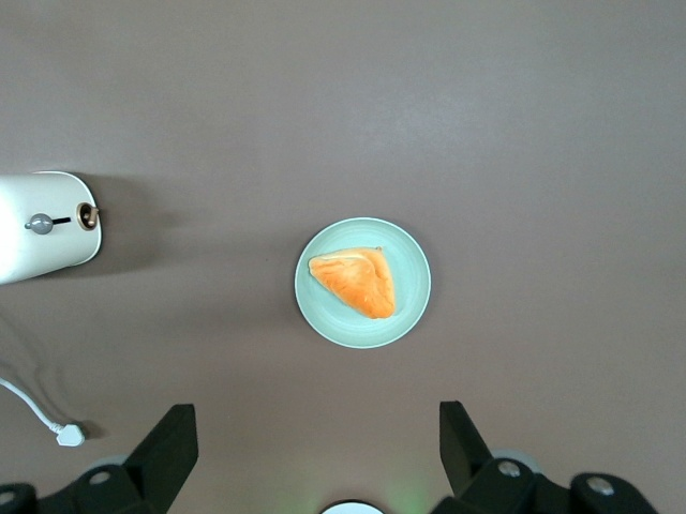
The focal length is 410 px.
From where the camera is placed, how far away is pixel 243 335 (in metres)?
0.65

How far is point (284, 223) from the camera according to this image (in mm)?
613

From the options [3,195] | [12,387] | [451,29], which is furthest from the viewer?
[12,387]

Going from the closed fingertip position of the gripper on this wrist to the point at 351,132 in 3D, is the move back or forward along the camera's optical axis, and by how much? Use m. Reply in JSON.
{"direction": "forward", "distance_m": 0.432}

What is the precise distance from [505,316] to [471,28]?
42.0 centimetres

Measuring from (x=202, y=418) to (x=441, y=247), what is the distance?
0.47m

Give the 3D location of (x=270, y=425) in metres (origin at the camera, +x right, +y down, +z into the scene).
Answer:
(-0.127, 0.277, 0.679)

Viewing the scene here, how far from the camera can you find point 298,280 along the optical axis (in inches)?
24.05

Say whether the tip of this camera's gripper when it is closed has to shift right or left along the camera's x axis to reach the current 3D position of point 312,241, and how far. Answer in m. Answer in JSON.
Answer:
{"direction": "left", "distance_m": 0.041}

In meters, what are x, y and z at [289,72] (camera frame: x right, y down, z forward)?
(-0.080, -0.259, 0.571)

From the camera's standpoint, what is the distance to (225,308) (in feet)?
2.10

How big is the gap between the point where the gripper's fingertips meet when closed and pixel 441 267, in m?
0.49

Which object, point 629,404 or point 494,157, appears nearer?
point 494,157

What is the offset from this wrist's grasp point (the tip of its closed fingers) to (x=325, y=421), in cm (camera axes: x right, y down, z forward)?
(-2.7, 21.6, 52.2)

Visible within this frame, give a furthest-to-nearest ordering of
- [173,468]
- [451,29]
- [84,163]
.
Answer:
[84,163]
[451,29]
[173,468]

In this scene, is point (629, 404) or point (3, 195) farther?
point (629, 404)

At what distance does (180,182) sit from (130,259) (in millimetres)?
145

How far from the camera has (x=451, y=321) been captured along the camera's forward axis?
25.28 inches

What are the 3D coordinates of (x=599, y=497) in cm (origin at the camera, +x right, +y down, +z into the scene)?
(5.2, 5.0, 8.4)

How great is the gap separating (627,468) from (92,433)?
2.962 ft

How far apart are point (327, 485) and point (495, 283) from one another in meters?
0.44

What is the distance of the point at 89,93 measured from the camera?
22.80 inches

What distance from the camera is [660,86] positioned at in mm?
572

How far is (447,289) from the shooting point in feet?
2.07

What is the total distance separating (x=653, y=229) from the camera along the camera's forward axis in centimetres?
61.2

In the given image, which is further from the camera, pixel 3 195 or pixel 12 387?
pixel 12 387

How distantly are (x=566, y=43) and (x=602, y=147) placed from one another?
15.4 centimetres
